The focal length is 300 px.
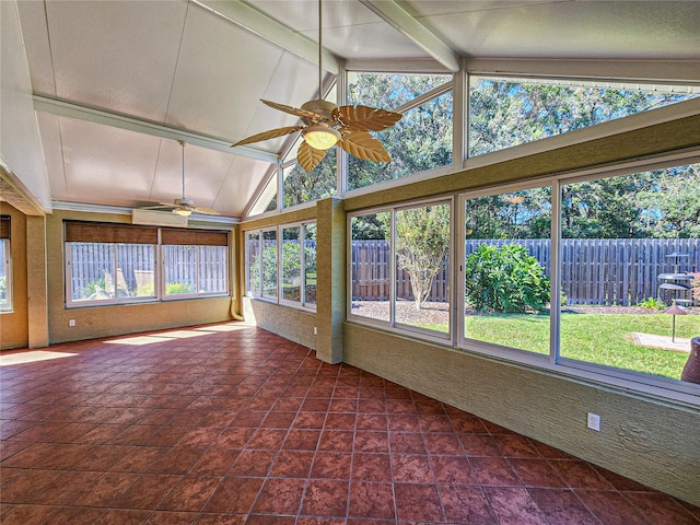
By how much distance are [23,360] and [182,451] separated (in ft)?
13.3

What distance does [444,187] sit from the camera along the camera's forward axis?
10.3 feet

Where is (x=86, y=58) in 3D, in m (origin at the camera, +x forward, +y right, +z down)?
(3.26, -2.86, -2.22)

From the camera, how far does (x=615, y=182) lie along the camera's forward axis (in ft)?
7.20

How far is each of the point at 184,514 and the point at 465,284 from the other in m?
2.79

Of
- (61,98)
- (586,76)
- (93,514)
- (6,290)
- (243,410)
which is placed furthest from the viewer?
(6,290)

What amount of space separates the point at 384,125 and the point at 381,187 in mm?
1811

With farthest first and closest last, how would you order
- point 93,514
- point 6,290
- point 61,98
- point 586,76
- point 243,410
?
1. point 6,290
2. point 61,98
3. point 243,410
4. point 586,76
5. point 93,514

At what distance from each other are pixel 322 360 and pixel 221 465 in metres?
2.28

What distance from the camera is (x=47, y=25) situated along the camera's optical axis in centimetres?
292

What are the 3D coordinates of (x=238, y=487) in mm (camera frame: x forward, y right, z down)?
(1992, -736, 1490)

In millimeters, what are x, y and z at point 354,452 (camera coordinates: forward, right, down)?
(2336, 38, 1475)

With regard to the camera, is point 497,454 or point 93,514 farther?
point 497,454

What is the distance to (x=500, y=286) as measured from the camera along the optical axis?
9.39ft

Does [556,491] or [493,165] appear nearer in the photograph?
[556,491]

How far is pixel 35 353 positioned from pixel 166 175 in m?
3.50

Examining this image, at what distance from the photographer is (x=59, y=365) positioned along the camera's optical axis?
13.8ft

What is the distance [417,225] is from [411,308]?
0.99m

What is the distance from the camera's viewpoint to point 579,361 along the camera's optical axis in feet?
7.71

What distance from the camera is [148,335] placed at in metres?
5.85

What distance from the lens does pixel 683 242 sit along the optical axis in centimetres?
196

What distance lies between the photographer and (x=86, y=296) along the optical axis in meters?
5.64

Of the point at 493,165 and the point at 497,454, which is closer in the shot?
the point at 497,454
